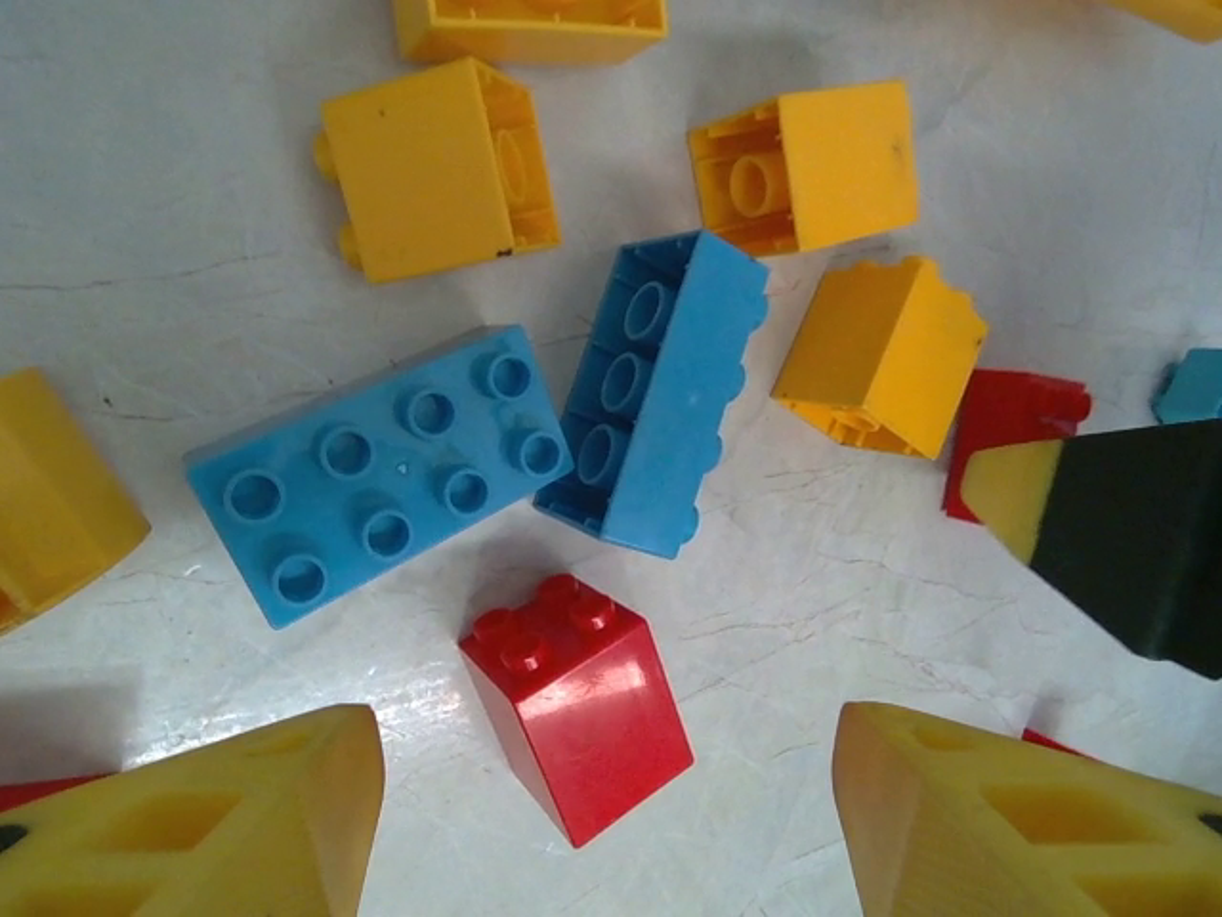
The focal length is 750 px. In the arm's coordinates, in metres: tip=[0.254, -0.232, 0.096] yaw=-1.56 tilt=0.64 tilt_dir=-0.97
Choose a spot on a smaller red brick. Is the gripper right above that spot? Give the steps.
Smaller red brick: at (579, 696)
Going straight down, the gripper lands at: (411, 592)
Gap right in the image ≈ 0.023 m
Gap up in the image ≈ -0.016 m
Image right, in the arm's axes = (cos(yaw), sin(yaw)) = (cos(-1.56), sin(-1.56)) = (0.011, -1.000)
Image up, in the arm's axes = (-sin(yaw), cos(yaw)) = (1.000, 0.011)
Move = gap right × image right + gap up × image up = 0.023 × (0.011, -1.000) + (-0.016) × (1.000, 0.011) = (-0.016, -0.023) m
New position = tip + move = (0.254, -0.232) + (-0.016, -0.023) = (0.238, -0.255) m
Distance to move = √((-0.016)² + (-0.023)²) = 0.028 m
Lined up (within 0.02 m)? 0.028 ≥ 0.02, so no
